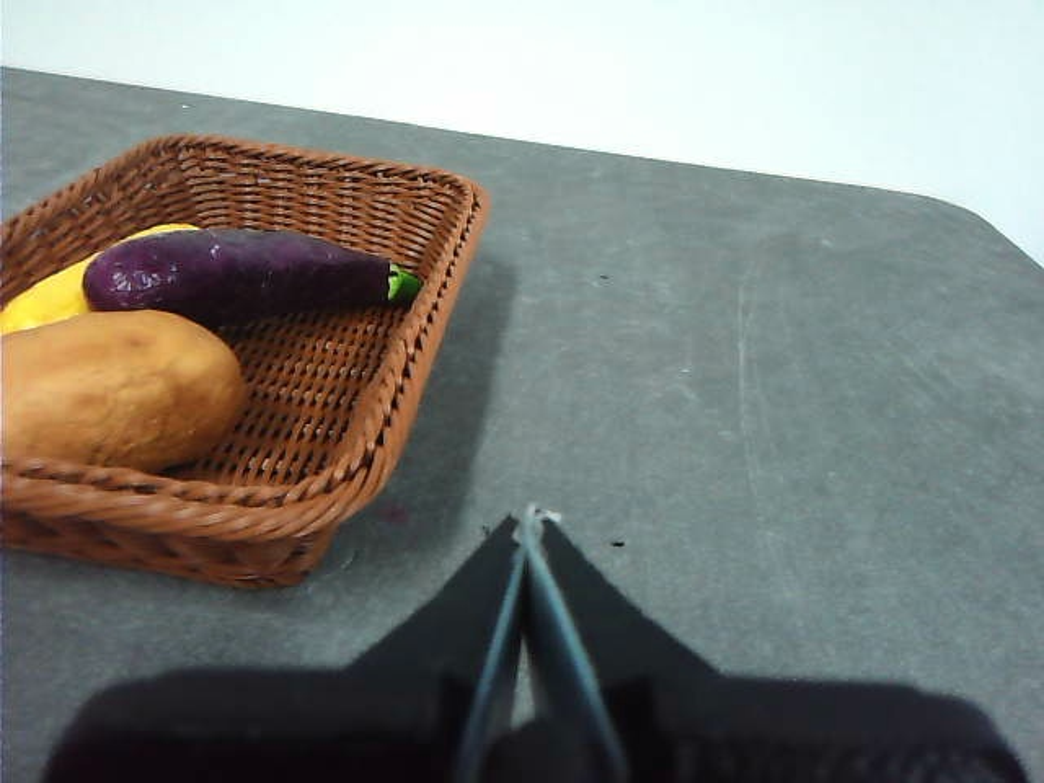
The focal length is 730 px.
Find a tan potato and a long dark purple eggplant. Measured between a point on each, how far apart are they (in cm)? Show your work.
Tan potato: pixel (105, 389), depth ≈ 22.4 cm
Long dark purple eggplant: pixel (235, 273), depth ≈ 29.1 cm
Difference across the image ≈ 4.7 cm
Depth difference = 29.1 - 22.4 = 6.7 cm
Distance = sqrt(difference across the image^2 + depth difference^2) = sqrt(4.7^2 + 6.7^2) = 8.2 cm
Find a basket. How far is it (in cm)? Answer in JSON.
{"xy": [439, 309], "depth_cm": 29.1}
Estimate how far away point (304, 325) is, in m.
0.365
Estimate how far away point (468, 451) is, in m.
0.323
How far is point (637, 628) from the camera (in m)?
0.089
